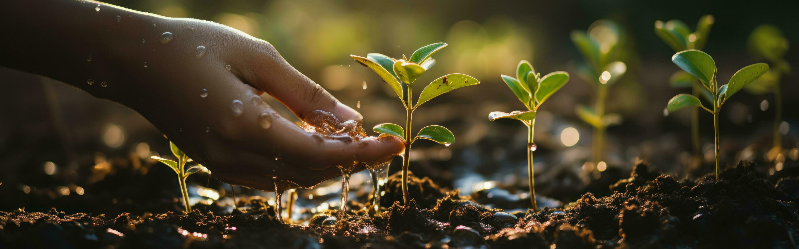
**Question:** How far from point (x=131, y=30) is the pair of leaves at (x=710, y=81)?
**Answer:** 365 mm

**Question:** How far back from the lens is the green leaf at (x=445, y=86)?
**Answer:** 313 mm

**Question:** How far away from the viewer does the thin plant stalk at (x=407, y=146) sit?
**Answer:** 335 mm

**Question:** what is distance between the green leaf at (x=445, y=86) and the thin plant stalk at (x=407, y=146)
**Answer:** 50 mm

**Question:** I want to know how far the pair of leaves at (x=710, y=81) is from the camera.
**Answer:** 316 mm

